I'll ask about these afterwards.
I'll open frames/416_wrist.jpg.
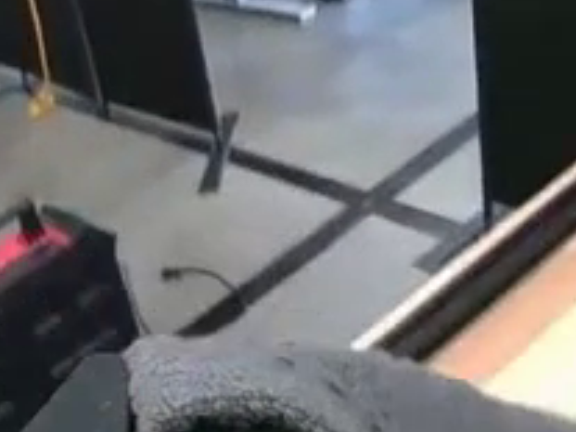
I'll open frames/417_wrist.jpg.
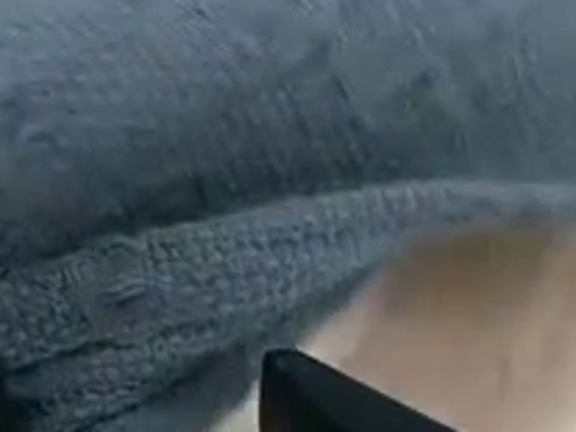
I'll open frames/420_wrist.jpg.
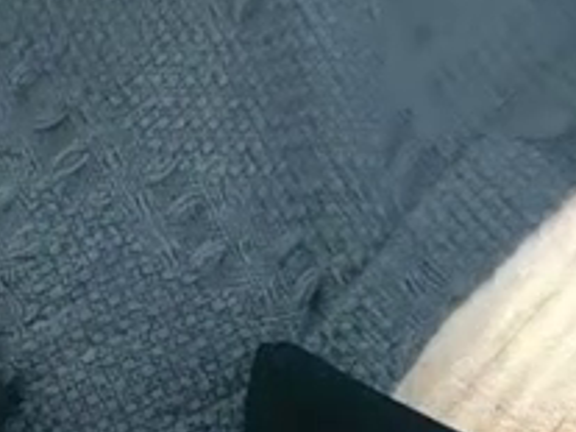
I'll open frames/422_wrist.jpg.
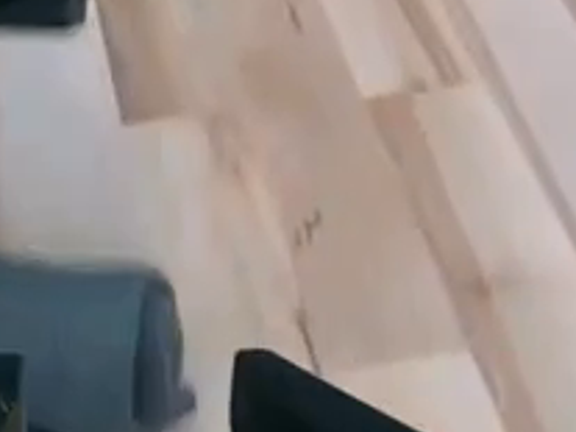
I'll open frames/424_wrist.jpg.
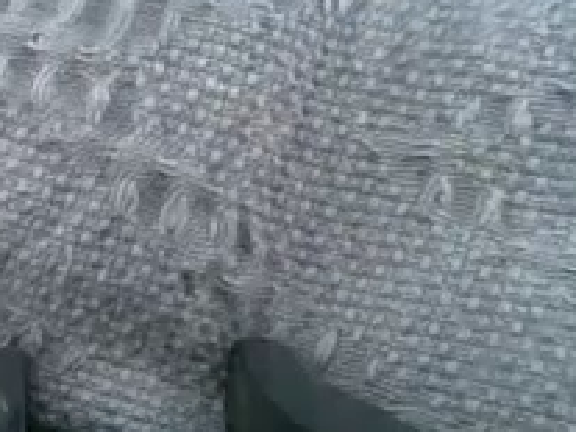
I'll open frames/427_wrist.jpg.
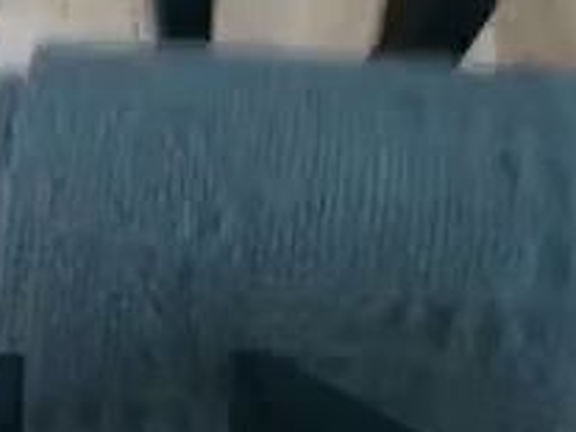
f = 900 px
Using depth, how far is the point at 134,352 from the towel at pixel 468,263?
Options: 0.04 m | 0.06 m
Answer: 0.04 m
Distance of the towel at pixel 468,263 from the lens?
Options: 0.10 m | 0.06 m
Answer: 0.10 m
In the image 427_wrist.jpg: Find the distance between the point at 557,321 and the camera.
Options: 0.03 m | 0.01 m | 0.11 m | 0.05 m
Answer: 0.11 m
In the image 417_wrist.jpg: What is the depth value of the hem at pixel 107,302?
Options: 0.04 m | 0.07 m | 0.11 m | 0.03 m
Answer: 0.11 m
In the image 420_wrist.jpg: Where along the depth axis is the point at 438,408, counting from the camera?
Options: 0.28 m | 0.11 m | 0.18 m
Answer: 0.11 m
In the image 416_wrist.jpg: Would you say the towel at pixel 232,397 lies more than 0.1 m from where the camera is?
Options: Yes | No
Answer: No
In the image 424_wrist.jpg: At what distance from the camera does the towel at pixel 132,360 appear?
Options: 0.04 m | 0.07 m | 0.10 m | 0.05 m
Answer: 0.10 m
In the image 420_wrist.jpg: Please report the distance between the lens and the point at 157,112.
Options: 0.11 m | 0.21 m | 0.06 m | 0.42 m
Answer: 0.11 m
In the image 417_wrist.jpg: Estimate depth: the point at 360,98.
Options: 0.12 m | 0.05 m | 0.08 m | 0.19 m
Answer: 0.12 m
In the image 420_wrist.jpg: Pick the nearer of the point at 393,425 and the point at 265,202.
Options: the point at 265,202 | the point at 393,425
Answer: the point at 393,425
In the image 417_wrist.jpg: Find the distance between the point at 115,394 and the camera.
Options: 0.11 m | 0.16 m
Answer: 0.11 m
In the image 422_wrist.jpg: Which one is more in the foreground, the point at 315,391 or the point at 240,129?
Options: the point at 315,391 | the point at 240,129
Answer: the point at 315,391
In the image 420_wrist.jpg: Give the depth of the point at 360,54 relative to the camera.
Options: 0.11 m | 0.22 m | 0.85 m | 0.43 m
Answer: 0.11 m
